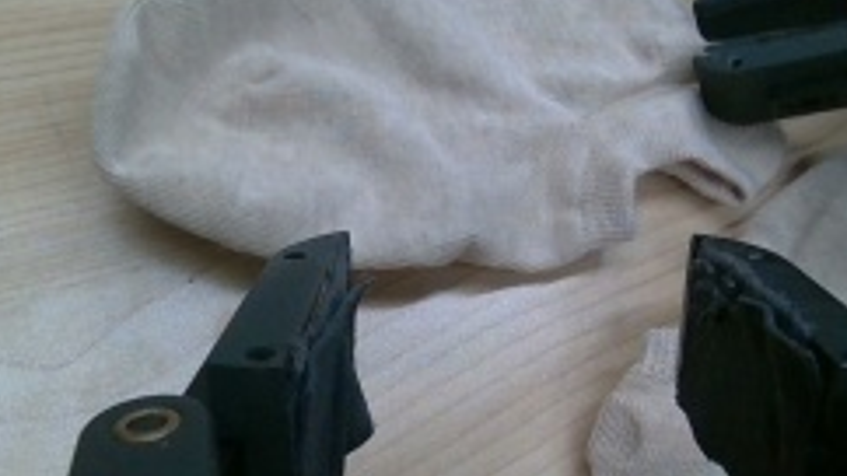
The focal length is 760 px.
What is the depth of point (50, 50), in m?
0.171
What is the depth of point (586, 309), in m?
0.183
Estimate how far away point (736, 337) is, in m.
0.089
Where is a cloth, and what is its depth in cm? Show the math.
Position in the image: (397, 103)
Endpoints: (96, 113), (705, 113)
Apparent size = 705 - 96 = 609 px
Actual size: about 15.0 cm
Distance from the camera = focal length * actual size / apparent size = 760 * 15.0 / 609 = 18.7 cm
